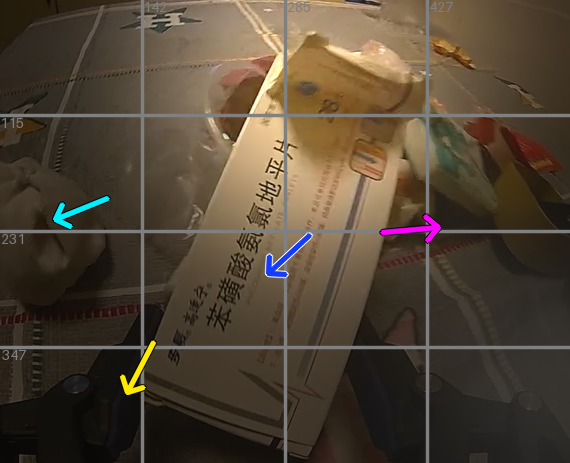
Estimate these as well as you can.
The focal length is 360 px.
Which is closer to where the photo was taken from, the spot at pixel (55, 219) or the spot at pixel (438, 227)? The spot at pixel (55, 219).
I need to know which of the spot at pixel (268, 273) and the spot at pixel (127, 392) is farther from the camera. The spot at pixel (268, 273).
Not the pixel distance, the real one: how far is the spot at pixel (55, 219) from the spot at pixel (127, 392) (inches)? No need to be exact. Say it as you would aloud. Three inches.
